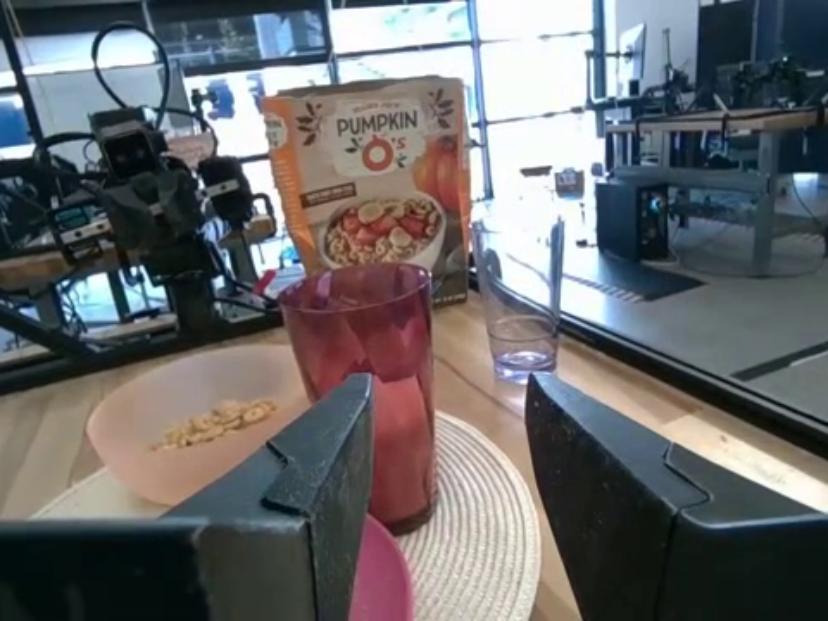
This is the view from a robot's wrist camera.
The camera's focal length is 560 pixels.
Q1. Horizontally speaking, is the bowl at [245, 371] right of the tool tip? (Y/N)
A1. N

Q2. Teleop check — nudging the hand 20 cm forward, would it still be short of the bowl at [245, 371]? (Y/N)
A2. Y

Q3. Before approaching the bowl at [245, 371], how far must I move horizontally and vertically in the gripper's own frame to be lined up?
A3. 16.6 cm left, 18.0 cm down

